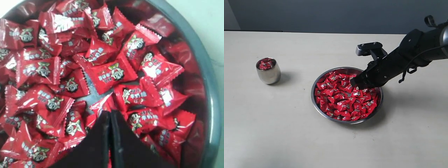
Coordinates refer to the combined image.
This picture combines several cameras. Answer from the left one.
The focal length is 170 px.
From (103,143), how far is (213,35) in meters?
0.143

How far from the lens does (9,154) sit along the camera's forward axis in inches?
6.53

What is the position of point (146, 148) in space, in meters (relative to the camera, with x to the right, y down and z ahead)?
(0.014, 0.030, 0.072)

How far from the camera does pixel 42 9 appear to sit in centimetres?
17.8

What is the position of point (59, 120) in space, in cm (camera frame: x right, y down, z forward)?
(-4.7, 3.9, 15.6)

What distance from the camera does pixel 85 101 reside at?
0.574 feet

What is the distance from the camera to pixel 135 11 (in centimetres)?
16.3

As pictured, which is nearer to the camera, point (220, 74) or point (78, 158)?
point (78, 158)

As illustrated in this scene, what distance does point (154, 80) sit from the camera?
14.7 cm

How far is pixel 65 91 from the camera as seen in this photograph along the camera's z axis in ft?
0.556

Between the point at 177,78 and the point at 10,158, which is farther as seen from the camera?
the point at 10,158

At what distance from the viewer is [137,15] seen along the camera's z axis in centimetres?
16.5

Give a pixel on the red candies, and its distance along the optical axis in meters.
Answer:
[112,72], 0.158 meters

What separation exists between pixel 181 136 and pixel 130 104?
0.153 ft

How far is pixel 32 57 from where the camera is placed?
172 mm

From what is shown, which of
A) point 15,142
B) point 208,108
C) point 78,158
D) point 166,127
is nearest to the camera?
point 78,158

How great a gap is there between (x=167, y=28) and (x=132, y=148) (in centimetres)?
10.6
